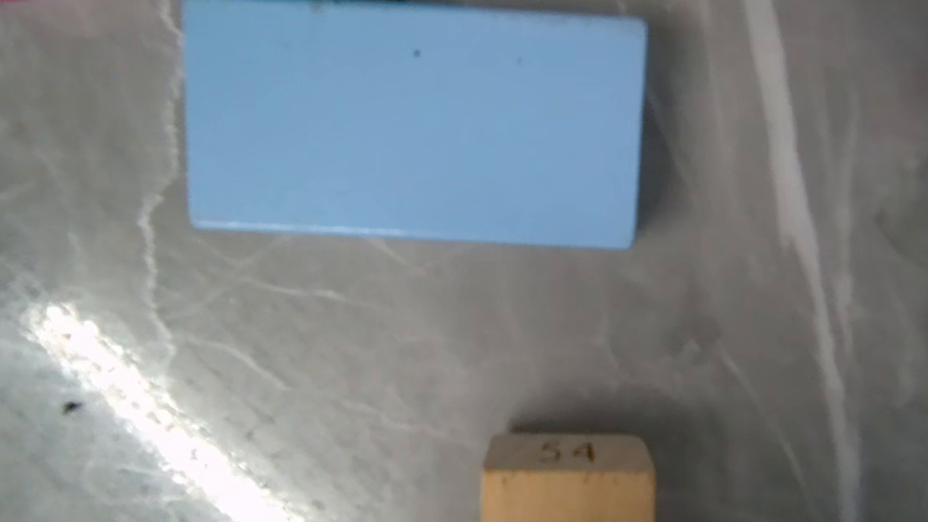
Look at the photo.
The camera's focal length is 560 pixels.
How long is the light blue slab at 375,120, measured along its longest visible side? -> I'd say 6.1 centimetres.
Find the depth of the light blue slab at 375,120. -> I'd say 7.6 centimetres.
